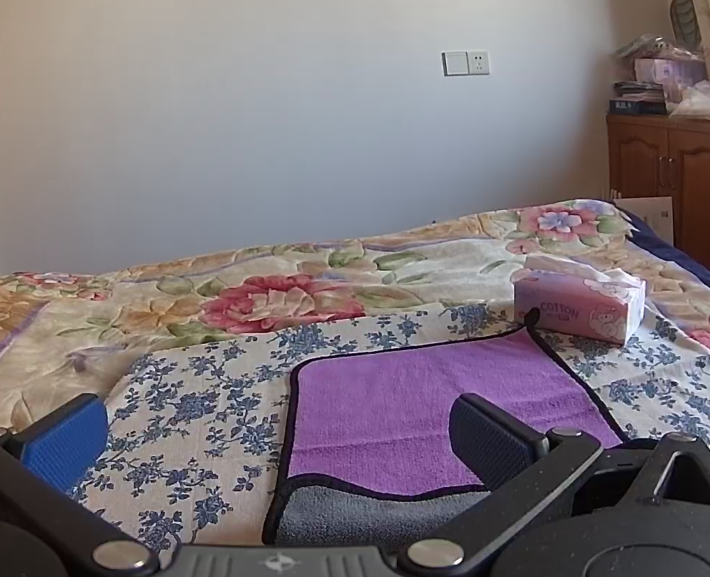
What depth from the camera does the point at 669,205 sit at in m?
1.552

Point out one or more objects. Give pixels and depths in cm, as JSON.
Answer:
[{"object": "purple towel", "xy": [420, 402], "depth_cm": 49.7}, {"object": "blue-flowered cloth", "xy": [199, 402], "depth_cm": 53.5}, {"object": "flowered bedspread", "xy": [27, 345], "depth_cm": 69.7}, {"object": "pink tissue box", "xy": [581, 306], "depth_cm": 58.9}]

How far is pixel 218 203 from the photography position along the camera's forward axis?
1.799 meters

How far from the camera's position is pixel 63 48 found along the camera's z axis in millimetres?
1538

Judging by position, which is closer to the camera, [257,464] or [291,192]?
[257,464]

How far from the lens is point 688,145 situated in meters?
1.411

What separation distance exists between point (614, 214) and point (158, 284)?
3.264ft

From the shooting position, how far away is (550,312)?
621 mm

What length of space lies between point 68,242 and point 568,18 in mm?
2077

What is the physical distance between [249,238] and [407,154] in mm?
631

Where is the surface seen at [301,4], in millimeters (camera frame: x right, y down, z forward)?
(-158, -962, 1621)

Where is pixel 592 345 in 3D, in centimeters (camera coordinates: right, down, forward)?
(28.0, 6.7, 57.9)

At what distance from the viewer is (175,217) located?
1794mm

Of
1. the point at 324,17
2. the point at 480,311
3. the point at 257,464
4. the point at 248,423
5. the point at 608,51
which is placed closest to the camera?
the point at 257,464

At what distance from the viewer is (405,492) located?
372mm

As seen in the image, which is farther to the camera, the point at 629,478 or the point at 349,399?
the point at 349,399

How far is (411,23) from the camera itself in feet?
5.538

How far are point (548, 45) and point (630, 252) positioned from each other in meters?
1.178
